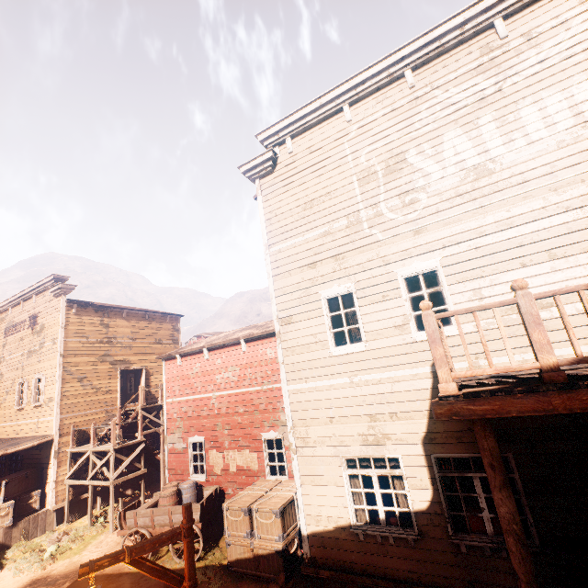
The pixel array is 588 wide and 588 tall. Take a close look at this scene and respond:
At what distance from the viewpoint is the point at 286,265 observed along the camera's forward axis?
856 cm

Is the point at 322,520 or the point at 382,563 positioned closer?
the point at 382,563

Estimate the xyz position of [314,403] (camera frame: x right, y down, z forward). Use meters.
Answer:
(0.52, 2.79, 7.46)

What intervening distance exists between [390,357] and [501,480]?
3470 millimetres

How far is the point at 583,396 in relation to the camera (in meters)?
2.77

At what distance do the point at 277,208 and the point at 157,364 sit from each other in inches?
653

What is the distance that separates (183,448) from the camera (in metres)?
13.2

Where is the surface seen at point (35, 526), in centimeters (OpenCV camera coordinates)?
(-1171, 1055, 1331)

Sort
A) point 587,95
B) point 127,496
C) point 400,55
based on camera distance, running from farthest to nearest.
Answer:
point 127,496 → point 400,55 → point 587,95

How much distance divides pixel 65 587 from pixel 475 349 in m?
13.9

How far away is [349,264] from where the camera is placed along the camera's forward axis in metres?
7.60

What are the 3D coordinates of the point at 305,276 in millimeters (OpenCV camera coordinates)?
(319, -498, 8172)

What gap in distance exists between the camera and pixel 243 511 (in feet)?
29.0

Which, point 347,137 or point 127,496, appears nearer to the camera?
point 347,137

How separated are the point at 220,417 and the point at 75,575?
6.45 m

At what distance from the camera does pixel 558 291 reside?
3092 millimetres

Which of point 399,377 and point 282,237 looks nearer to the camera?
point 399,377

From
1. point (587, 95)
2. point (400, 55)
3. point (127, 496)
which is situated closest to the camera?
point (587, 95)

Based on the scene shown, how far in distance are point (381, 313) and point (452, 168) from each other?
3.71 meters

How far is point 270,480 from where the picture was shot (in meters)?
10.7

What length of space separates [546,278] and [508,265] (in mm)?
645

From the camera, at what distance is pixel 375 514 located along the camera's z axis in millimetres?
8812

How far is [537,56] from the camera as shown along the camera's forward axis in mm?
6301
